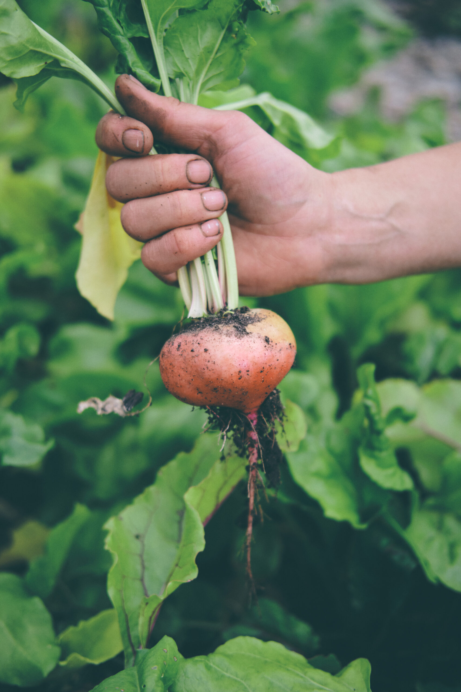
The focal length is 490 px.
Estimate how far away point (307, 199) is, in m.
0.26
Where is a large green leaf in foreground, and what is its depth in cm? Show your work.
Location: (164, 536)
Edges: (126, 663), (215, 436)
Size in the image = sqrt((215 - 126)^2 + (663 - 436)^2) = 244 px
Real size ≈ 11.9 cm
Distance = focal length * real size / size in the image = 490 * 11.9 / 244 = 23.9 cm
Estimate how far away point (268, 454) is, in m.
0.24
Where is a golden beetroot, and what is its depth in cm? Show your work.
Location: (229, 359)
Edges: (162, 376), (295, 342)
Size in the image = sqrt((295 - 162)^2 + (376 - 342)^2) = 137 px
Real size ≈ 6.3 cm
Distance = focal length * real size / size in the image = 490 * 6.3 / 137 = 22.5 cm
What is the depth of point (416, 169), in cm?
27.4
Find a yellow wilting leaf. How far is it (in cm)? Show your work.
Location: (103, 244)
Edges: (101, 151), (104, 316)
Size in the image = sqrt((104 - 101)^2 + (316 - 151)^2) = 165 px
Real size ≈ 9.2 cm
Distance = focal length * real size / size in the image = 490 * 9.2 / 165 = 27.3 cm
